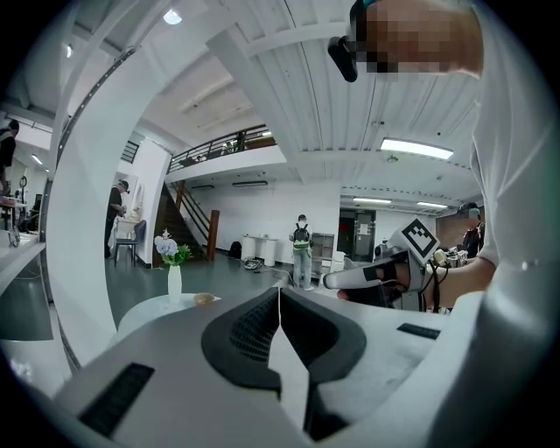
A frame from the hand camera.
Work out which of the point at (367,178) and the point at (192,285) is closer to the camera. the point at (192,285)
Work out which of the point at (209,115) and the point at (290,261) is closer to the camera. the point at (290,261)
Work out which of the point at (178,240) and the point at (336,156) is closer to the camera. the point at (336,156)
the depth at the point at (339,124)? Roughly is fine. 1.6 metres
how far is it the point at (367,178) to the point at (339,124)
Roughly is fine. 2.1 metres
